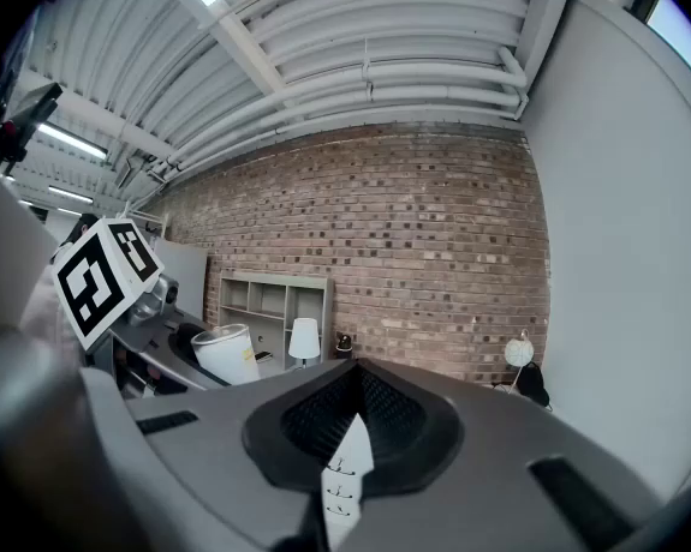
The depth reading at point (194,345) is 12.9 centimeters.
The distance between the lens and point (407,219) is 100.8 centimeters.
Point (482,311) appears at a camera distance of 84.8 centimeters.
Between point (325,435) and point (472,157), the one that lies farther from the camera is point (472,157).
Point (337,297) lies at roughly 111.7 centimeters from the camera.
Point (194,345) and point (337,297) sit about 99.4 centimeters from each other.
